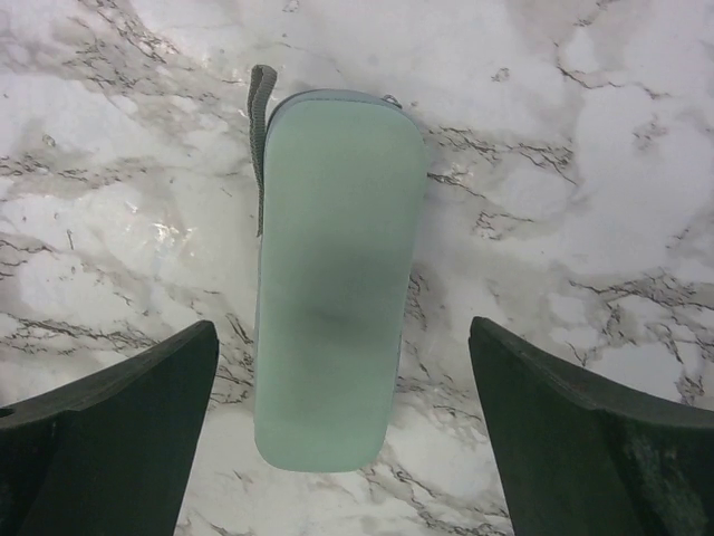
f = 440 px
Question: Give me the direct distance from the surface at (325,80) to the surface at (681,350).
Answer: 242 mm

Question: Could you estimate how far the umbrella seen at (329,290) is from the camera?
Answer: 183 mm

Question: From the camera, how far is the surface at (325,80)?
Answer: 210 mm

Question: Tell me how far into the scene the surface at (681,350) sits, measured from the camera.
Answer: 244 mm

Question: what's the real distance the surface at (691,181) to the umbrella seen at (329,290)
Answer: 188 mm

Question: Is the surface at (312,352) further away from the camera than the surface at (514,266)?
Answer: no

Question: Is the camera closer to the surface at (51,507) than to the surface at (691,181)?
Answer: yes

